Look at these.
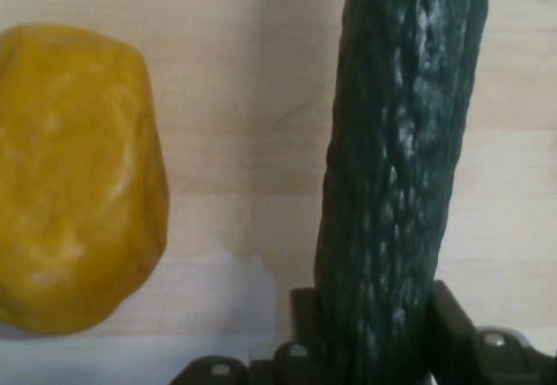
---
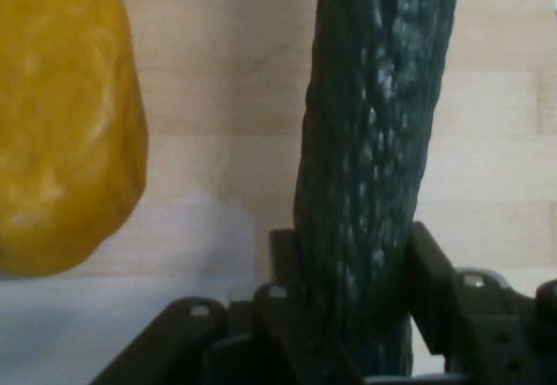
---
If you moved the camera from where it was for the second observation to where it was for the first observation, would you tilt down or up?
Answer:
up
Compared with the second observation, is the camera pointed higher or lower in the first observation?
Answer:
higher
